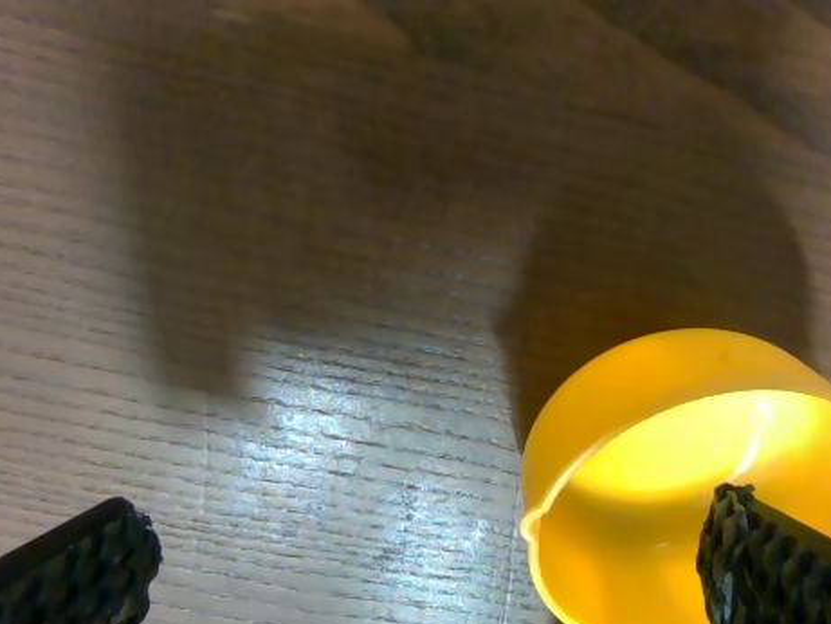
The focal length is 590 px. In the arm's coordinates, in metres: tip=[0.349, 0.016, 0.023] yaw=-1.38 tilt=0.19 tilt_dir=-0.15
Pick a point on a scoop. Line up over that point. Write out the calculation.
Scoop: pixel (795, 440)
Spot straight below the gripper: (417, 436)
Offset right in the picture ≈ 0.076 m
Offset up in the picture ≈ 0.005 m
Picture right, in the arm's axes = (cos(yaw), sin(yaw)) = (cos(-1.38), sin(-1.38)) = (0.190, -0.982)
Picture up, in the arm's axes = (-sin(yaw), cos(yaw)) = (0.982, 0.190)
Move = offset right × picture right + offset up × picture up = 0.076 × (0.190, -0.982) + 0.005 × (0.982, 0.190) = (0.019, -0.074) m
Target = tip + move = (0.349, 0.016) + (0.019, -0.074) = (0.368, -0.058) m
Distance to move = √(0.019² + (-0.074)²) = 0.076 m
Lined up before moving (within 0.02 m)? 0.076 ≥ 0.02, so no
